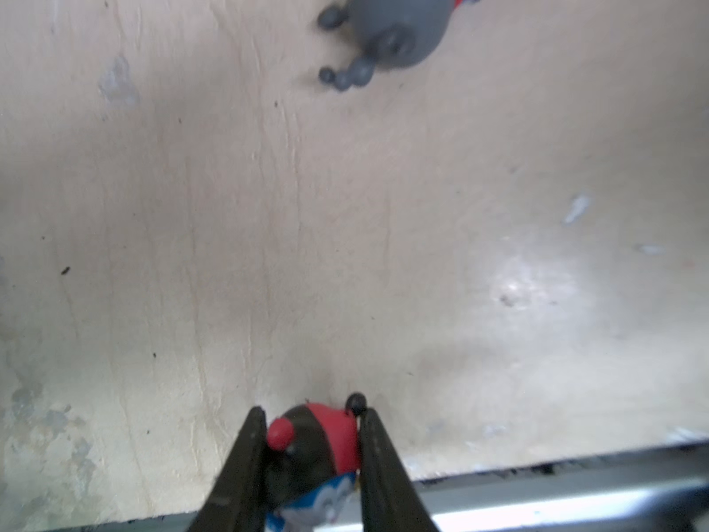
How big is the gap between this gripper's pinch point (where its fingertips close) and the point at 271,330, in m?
0.04

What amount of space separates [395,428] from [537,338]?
0.197ft

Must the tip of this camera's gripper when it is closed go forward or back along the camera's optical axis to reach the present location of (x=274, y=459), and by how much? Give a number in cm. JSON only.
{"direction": "back", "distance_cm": 2.2}

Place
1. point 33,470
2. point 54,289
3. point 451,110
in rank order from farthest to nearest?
point 33,470, point 54,289, point 451,110

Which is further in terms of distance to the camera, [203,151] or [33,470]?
[33,470]

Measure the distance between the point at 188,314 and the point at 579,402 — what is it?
150 millimetres

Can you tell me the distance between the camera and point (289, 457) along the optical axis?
7.6cm

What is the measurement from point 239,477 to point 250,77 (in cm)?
11.2

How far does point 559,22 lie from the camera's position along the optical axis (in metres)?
0.09

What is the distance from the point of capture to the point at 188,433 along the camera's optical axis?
0.13 meters

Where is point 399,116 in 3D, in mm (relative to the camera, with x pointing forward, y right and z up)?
(100, 14, 47)

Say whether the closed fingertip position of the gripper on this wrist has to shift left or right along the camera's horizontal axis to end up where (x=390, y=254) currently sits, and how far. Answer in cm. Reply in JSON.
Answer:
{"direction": "right", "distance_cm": 2.3}

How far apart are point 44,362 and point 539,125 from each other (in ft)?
0.75

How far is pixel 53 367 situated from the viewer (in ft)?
0.43

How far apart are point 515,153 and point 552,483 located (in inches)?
4.56

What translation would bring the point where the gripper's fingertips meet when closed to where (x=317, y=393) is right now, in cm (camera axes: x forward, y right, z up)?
(2.6, -0.5, 0.0)

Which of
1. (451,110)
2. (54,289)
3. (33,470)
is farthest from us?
(33,470)

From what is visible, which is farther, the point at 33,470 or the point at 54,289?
the point at 33,470

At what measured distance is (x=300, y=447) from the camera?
0.08 metres

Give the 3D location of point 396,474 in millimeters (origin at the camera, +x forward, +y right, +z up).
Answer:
(71, 9, -44)

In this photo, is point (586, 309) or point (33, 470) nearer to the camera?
point (586, 309)

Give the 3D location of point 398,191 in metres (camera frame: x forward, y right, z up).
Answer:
(0.104, 0.014, 0.024)

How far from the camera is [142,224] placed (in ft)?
0.37

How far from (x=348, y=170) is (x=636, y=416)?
12.5 centimetres

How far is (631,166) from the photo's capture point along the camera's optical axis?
0.10 metres

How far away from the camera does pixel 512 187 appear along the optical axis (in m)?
0.10

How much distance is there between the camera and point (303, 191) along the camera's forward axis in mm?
107
